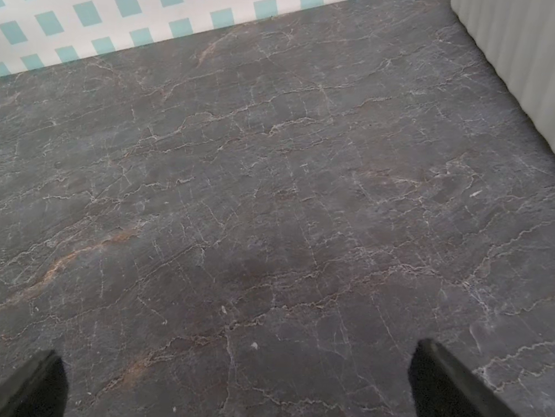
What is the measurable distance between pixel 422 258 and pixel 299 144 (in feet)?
0.428

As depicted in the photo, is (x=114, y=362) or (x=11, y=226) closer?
(x=114, y=362)

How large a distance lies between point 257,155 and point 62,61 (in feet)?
1.324

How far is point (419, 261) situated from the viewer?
0.839 ft

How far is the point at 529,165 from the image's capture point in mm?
283

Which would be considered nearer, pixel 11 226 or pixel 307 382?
pixel 307 382

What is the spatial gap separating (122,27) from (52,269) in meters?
0.353

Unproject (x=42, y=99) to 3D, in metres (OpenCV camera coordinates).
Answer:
(-0.305, -0.130, 0.435)

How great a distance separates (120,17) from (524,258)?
516 mm

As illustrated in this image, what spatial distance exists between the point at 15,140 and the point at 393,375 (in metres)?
0.440

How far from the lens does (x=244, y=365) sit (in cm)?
23.4

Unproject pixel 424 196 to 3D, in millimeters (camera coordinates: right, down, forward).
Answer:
(102, -10, 281)

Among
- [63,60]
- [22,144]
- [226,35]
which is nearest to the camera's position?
[22,144]

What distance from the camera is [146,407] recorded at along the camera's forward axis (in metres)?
0.227

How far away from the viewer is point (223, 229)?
28.9 centimetres

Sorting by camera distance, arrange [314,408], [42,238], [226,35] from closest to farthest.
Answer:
1. [314,408]
2. [42,238]
3. [226,35]

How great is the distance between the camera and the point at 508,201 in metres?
0.270

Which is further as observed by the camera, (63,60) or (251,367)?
(63,60)

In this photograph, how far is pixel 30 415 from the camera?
3.19 inches

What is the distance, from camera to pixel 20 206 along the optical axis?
1.102ft

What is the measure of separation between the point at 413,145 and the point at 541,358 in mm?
150

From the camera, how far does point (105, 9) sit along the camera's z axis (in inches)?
18.45

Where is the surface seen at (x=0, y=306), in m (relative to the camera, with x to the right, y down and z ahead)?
(-0.221, 0.072, 0.278)
